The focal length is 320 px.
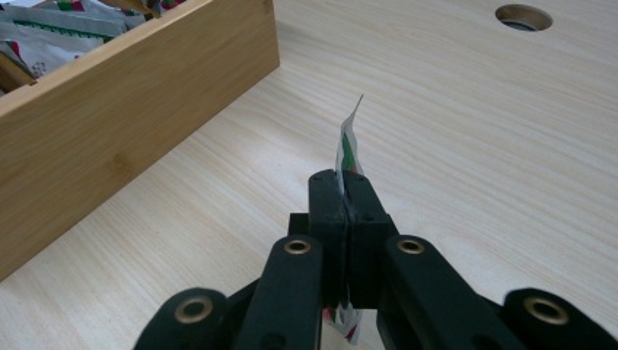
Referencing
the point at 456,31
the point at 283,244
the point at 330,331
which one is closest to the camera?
the point at 283,244

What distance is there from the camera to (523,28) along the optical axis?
312 mm

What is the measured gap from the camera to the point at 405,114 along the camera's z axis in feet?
0.753

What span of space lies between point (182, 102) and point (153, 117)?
0.021 m

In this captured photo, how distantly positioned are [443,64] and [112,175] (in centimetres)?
25.8

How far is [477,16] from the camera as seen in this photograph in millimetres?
304

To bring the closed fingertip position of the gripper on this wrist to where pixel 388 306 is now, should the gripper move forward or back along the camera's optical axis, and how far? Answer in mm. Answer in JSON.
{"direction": "back", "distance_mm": 38}

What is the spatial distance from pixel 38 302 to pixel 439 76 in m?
0.296

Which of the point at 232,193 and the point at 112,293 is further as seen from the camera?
the point at 232,193

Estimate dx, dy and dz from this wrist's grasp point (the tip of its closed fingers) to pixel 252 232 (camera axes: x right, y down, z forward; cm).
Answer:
(-4.0, 2.4, 6.6)

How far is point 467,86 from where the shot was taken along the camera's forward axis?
0.805 ft

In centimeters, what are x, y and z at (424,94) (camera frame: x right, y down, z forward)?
(9.0, -6.3, 24.1)

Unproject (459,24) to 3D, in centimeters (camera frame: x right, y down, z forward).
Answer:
(14.4, -14.4, 29.7)

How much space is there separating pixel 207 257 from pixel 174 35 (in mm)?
124

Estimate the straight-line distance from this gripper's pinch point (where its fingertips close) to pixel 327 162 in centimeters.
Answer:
9.5

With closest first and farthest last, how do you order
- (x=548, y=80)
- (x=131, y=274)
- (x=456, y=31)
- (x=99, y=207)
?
(x=131, y=274)
(x=99, y=207)
(x=548, y=80)
(x=456, y=31)

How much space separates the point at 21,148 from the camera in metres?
0.141

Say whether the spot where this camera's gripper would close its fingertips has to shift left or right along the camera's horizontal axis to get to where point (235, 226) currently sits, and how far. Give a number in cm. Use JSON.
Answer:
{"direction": "left", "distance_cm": 5.0}

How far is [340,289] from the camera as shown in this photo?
0.275ft

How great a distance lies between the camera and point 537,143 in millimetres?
211

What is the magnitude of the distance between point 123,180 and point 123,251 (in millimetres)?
46

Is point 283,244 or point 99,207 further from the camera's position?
point 99,207

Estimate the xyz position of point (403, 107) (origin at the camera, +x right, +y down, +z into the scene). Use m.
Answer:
(0.070, -0.051, 0.233)

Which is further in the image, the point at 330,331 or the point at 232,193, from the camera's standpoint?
the point at 232,193

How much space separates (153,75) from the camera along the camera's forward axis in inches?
6.93

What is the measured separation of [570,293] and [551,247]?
2.4 cm

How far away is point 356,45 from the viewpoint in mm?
280
